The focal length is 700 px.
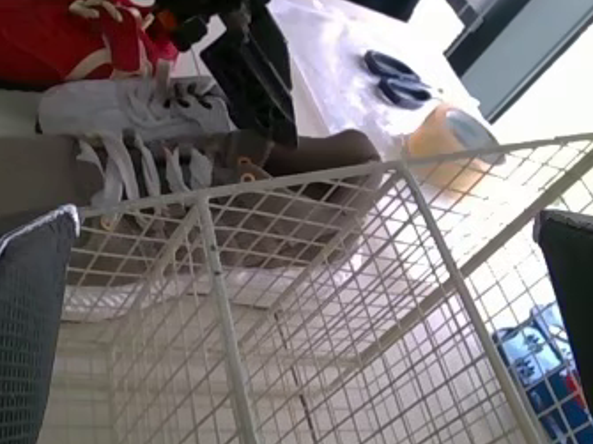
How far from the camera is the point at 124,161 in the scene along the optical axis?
37.7 centimetres

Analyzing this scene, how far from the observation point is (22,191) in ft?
1.115

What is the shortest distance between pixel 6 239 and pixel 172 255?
0.760ft

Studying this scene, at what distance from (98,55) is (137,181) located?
13.4cm

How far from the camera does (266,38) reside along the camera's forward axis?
38.5cm

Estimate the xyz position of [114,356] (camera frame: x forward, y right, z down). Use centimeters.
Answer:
(36.2, -9.6, 7.0)

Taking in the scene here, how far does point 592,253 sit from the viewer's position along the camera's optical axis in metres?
0.089

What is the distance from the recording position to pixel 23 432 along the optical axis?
0.078m

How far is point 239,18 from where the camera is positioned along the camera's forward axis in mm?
370

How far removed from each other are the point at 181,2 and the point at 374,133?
344 mm

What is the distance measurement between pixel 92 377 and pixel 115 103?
17.7cm

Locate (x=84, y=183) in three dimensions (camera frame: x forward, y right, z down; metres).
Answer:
(0.363, -0.114, -0.022)

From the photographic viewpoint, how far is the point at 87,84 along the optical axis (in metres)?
0.445

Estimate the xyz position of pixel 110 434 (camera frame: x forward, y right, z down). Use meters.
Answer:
(0.339, -0.092, 0.104)

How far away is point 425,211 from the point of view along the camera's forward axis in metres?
0.291

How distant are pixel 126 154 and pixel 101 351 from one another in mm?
108

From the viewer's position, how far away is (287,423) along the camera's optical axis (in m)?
0.390
